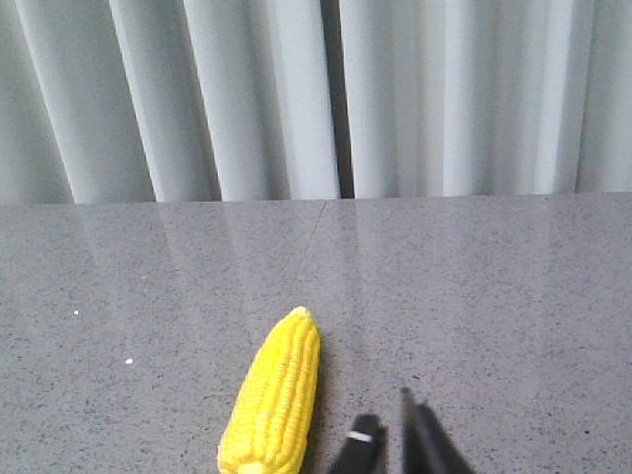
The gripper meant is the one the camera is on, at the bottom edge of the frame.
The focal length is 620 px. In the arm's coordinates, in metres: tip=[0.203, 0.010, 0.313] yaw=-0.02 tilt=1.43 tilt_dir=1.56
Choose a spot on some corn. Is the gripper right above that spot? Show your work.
Corn: at (261, 448)
Where the gripper would land: (401, 464)
Gap right in the image ≈ -0.088 m
Gap up in the image ≈ 0.178 m
Image right, in the arm's axes = (cos(yaw), sin(yaw)) = (cos(-0.02), sin(-0.02)) = (1.000, -0.020)
Image up, in the arm's axes = (-sin(yaw), cos(yaw)) = (0.020, 1.000)
Move = gap right × image right + gap up × image up = -0.088 × (1.000, -0.020) + 0.178 × (0.020, 1.000) = (-0.084, 0.180) m
Goal = tip + move = (0.203, 0.010) + (-0.084, 0.180) = (0.119, 0.190) m
Length of the move = √((-0.084)² + 0.180²) = 0.199 m
Lined up (within 0.02 m)? 0.199 ≥ 0.02, so no
